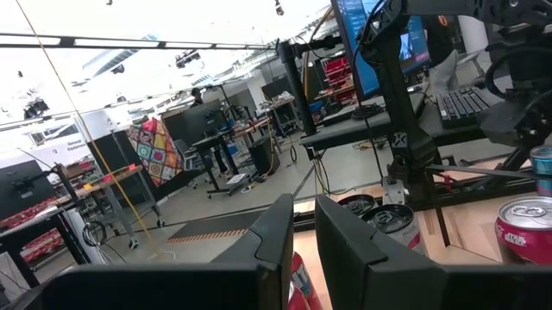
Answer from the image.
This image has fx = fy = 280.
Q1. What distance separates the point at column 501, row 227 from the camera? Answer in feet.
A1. 0.9 ft

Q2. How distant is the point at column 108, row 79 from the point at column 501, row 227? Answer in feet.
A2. 18.5 ft

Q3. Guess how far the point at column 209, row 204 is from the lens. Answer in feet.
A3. 14.0 ft

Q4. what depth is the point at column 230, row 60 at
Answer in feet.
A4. 18.0 ft

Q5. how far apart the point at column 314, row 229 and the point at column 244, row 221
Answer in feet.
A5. 8.3 ft

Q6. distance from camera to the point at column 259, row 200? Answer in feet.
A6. 11.9 ft

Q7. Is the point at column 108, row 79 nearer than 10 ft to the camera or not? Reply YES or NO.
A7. NO

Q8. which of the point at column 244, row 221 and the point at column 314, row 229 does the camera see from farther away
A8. The point at column 244, row 221

